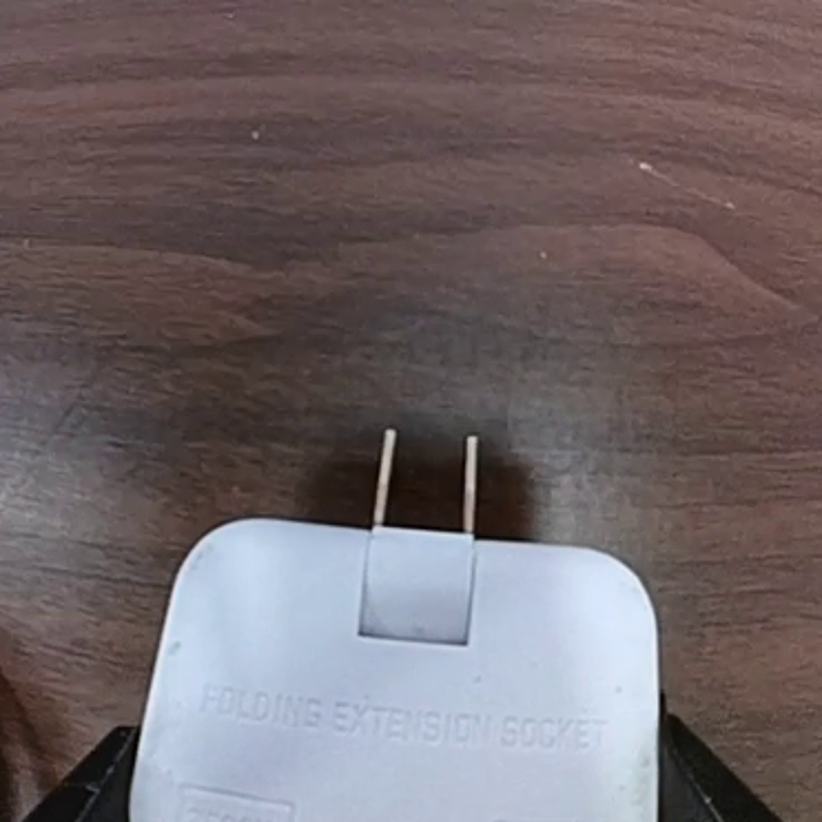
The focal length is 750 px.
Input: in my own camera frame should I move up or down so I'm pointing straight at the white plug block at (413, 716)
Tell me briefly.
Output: Nudge it up.
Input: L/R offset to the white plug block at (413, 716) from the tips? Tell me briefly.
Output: For the white plug block at (413, 716): 3 mm right.
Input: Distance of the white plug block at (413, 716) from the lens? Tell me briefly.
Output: Around 84 mm.
